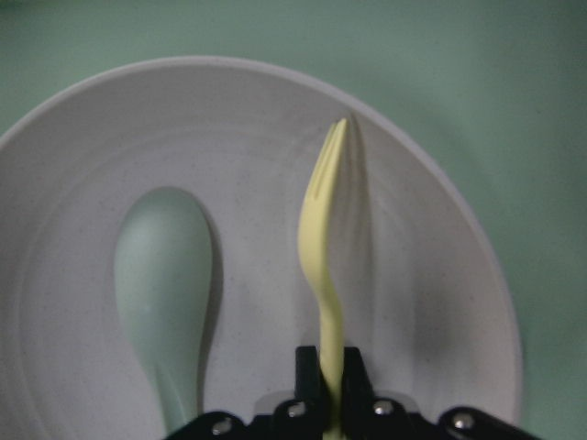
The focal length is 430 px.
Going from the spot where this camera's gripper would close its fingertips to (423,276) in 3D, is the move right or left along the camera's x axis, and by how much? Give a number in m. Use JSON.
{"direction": "right", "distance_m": 0.032}

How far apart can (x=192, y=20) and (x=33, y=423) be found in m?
0.16

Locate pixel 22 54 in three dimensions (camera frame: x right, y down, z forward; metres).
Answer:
(-0.103, -0.063, 0.160)

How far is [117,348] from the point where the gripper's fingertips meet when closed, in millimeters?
81

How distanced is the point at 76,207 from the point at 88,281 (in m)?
0.03

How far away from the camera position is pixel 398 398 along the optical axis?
0.15 metres

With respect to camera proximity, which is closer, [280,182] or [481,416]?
[481,416]

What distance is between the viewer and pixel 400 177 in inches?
5.59

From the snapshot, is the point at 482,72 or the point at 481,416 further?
the point at 482,72

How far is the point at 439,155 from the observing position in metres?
0.14

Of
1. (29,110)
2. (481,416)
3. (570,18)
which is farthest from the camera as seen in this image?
(29,110)

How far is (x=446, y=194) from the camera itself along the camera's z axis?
14.0 centimetres

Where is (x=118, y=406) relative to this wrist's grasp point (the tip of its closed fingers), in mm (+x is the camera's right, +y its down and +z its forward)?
(-81, 14, 5)

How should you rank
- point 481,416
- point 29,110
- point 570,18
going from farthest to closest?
point 29,110 → point 570,18 → point 481,416

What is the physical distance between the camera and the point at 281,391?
0.519 ft

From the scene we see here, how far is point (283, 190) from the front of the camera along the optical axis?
0.15m

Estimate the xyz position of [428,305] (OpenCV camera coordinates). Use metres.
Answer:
(0.047, 0.029, 0.148)

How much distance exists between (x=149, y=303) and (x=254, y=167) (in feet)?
0.20

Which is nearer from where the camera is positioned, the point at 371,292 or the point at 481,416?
the point at 481,416

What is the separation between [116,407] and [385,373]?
104 millimetres

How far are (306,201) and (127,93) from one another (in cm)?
7.1

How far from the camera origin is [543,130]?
0.454 feet

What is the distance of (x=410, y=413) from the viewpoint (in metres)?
0.11

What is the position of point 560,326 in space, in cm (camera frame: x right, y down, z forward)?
(9.0, 3.6, 14.3)

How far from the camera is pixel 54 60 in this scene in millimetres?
159

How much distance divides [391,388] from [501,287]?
0.05 m
